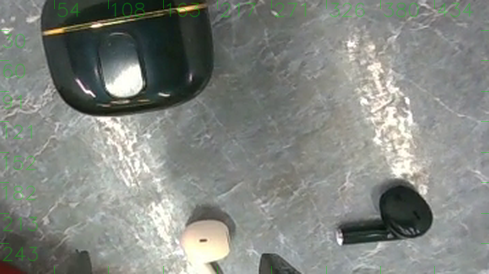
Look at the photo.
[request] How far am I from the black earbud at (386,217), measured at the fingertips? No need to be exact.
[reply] around 3 inches
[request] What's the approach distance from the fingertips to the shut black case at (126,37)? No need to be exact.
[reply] around 2 inches
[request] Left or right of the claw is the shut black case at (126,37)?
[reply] left
